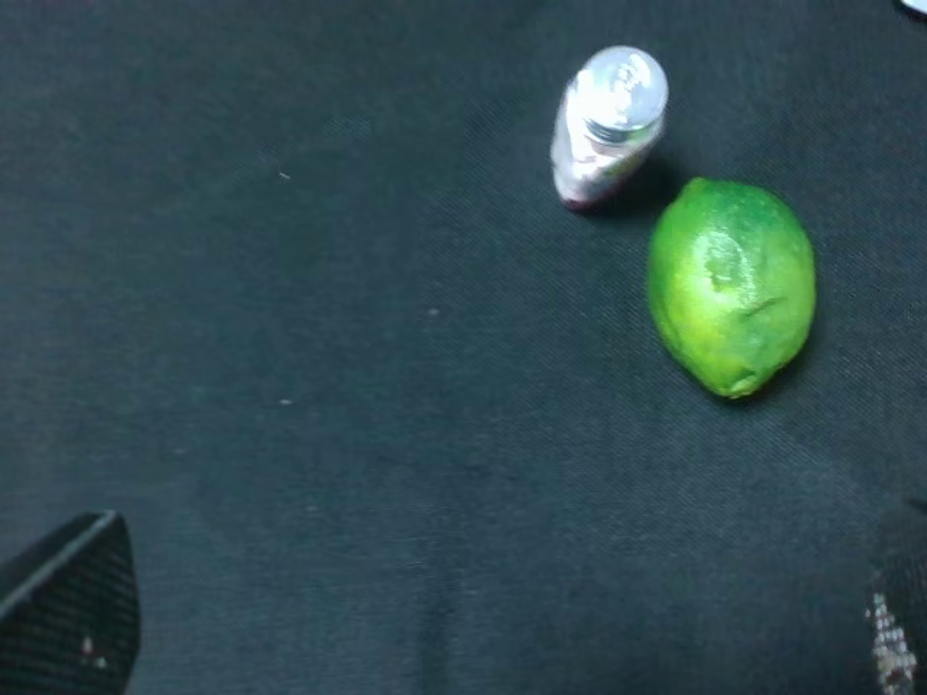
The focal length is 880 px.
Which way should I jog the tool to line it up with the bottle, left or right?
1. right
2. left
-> 1
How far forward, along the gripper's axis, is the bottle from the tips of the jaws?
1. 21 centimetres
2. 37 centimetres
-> 1
